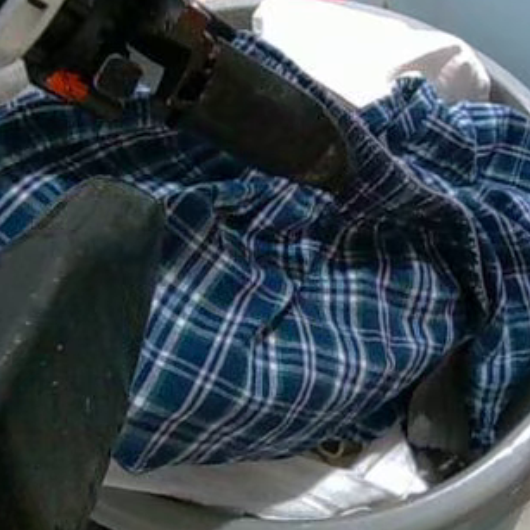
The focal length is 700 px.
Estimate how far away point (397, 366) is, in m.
0.290
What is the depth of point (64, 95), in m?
0.216
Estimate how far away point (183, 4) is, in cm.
21.1
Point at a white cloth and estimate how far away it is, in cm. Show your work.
Location: (356, 50)
Opposite edges: (257, 32), (488, 86)
Size in pixels = sqrt((488 - 257)^2 + (86 - 32)^2) = 237 px
Real size ≈ 13.4 cm
Distance = focal length * real size / size in pixels = 700 * 13.4 / 237 = 39.6 cm
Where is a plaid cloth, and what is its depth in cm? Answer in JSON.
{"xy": [306, 304], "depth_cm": 28.5}
